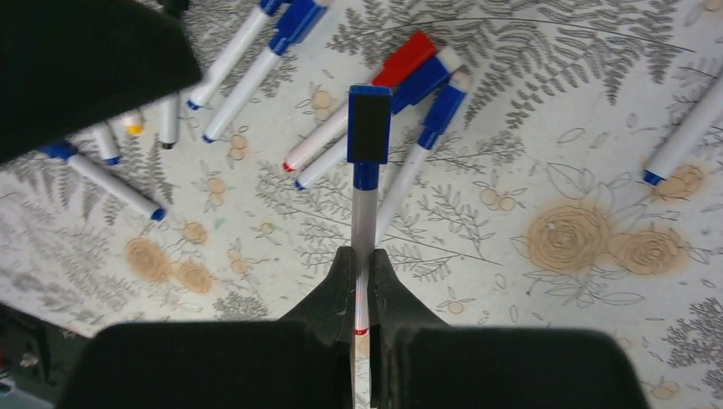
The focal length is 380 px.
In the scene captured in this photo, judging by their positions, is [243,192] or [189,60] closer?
[189,60]

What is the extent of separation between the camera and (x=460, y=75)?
0.176 m

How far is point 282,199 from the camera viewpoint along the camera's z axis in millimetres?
238

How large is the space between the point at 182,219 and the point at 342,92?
14.8 centimetres

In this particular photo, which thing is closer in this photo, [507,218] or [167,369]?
[167,369]

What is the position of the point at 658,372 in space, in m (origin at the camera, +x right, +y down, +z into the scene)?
(0.178, 0.101, 0.219)

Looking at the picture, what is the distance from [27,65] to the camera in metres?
0.063

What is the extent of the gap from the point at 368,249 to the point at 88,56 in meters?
0.097

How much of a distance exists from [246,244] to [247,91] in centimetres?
10.4

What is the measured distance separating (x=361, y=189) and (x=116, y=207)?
233 millimetres

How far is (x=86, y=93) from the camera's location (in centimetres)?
6.9

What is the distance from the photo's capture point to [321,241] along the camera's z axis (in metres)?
0.243

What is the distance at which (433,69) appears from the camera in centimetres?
17.7

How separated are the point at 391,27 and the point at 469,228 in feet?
0.379

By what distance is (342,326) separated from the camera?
76mm

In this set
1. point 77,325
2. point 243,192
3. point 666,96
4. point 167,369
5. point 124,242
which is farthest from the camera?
point 77,325

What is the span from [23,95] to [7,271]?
385mm

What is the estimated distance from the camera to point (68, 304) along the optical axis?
33.4 centimetres

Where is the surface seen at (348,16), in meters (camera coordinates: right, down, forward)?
(-0.006, -0.094, 0.188)

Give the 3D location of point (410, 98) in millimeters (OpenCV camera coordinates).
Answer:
(24, -52, 184)

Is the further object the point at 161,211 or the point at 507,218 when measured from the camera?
the point at 161,211

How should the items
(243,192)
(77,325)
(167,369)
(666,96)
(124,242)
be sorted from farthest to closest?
1. (77,325)
2. (124,242)
3. (243,192)
4. (666,96)
5. (167,369)

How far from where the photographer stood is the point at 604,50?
167mm
